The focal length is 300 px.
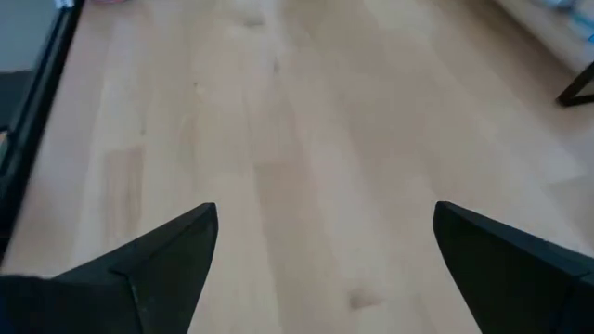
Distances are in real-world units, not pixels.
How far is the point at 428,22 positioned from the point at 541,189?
0.248 meters

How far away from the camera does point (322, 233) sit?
9.10 inches

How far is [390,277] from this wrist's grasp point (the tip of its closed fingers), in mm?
133

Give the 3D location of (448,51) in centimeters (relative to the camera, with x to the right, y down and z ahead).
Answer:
(18.0, -13.5, 35.5)

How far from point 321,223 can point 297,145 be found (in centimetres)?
7.8

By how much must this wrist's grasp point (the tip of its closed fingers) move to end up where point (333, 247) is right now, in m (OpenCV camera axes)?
(0.017, 0.042, 0.116)

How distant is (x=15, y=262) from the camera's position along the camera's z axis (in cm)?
21.8

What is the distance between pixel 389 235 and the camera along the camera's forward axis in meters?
0.231

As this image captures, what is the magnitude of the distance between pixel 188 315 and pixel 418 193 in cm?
21.3

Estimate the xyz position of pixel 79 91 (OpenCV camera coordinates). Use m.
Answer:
(-0.229, -0.079, 0.317)

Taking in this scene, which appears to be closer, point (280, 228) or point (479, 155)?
point (280, 228)

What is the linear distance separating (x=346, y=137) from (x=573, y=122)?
0.225 meters

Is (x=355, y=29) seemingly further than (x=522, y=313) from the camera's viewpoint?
Yes

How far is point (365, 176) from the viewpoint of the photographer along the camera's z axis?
259 millimetres

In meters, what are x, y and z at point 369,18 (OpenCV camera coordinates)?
(0.096, -0.193, 0.394)

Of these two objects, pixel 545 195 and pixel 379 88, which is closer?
pixel 545 195

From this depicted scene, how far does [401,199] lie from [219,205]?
0.148 metres

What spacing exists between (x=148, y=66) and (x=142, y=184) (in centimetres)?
15.7

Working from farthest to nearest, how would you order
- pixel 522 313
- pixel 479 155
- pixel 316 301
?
pixel 479 155, pixel 316 301, pixel 522 313

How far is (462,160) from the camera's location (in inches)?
10.58

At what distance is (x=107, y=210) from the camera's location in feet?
0.791

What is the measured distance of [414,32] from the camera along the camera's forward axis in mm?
376

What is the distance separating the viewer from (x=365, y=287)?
21.0 centimetres

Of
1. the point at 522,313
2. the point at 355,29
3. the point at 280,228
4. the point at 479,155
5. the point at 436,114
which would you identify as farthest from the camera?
the point at 355,29

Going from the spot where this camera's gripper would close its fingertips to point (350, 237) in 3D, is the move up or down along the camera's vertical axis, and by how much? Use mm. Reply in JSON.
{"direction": "down", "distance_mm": 36}

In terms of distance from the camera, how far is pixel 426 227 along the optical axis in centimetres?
23.4

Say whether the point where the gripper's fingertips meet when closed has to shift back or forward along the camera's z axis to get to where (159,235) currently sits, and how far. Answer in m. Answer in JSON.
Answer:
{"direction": "back", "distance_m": 0.031}
